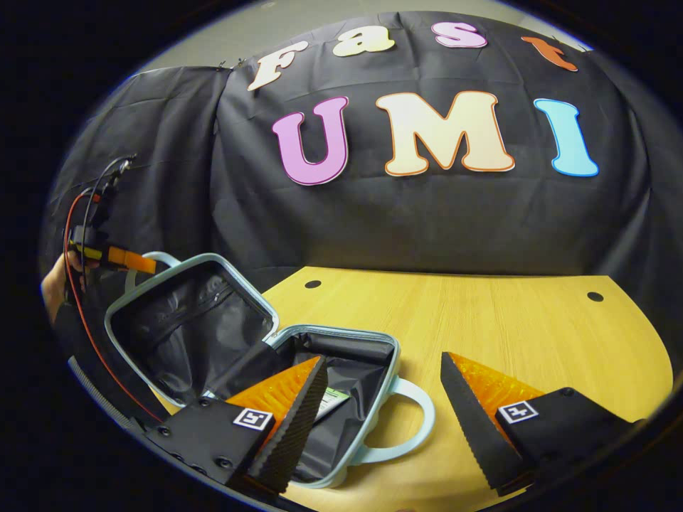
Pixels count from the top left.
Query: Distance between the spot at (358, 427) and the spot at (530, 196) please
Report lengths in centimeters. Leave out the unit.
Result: 71.3
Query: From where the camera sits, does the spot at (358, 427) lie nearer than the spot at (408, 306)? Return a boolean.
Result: True
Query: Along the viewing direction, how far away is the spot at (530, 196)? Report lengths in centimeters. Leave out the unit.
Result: 44.7
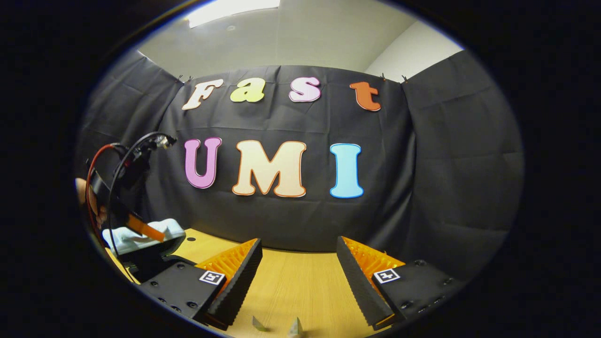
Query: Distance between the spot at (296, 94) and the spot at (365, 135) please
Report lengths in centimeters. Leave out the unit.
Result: 49.7
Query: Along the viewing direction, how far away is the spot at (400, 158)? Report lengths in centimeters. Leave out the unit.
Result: 74.6
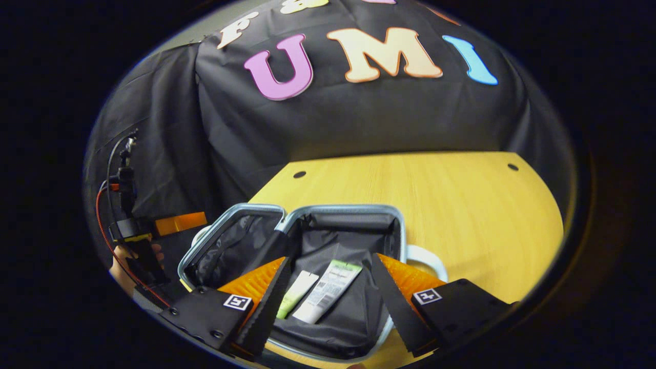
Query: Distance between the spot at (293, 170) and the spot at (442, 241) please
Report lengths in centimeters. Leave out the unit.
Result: 63.2
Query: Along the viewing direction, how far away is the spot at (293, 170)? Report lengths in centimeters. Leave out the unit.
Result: 71.4
